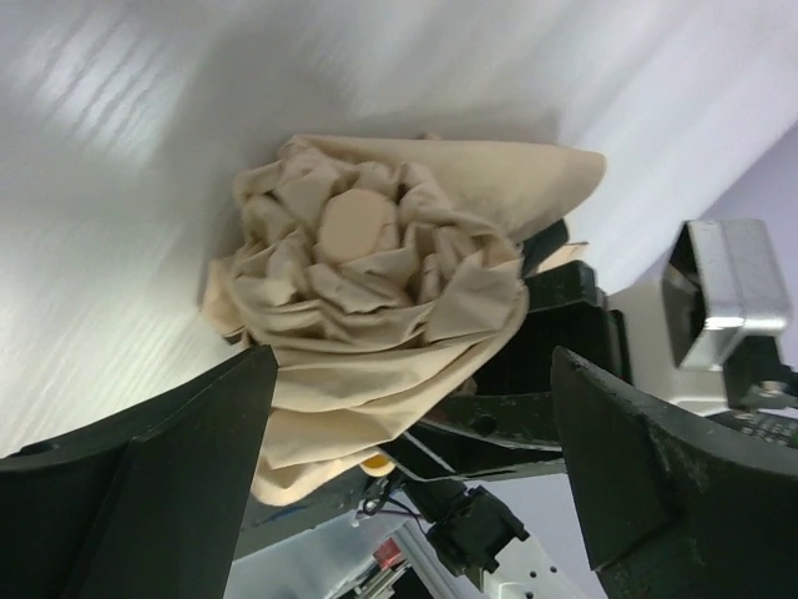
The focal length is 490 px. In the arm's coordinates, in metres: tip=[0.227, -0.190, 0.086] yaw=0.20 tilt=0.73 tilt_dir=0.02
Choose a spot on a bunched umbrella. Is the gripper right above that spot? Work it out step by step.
Bunched umbrella: pixel (362, 262)
Spot straight below the gripper: (278, 229)
Offset right in the picture: about 0.007 m
Offset up in the picture: about 0.017 m (measured parallel to the ground, though from here the point appears below the landing spot)
Picture right, in the arm's axes = (cos(yaw), sin(yaw)) = (cos(0.20), sin(0.20)) = (0.980, 0.199)
Picture up, in the arm's axes = (-sin(yaw), cos(yaw)) = (-0.199, 0.980)
Move = offset right * picture right + offset up * picture up = 0.007 * (0.980, 0.199) + 0.017 * (-0.199, 0.980) = (0.003, 0.018) m
Target = tip + move = (0.227, -0.190) + (0.003, 0.018) = (0.230, -0.172) m
Length of the move = sqrt(0.003^2 + 0.018^2) = 0.018 m
Lined up (within 0.02 m)? 0.018 < 0.02, so yes
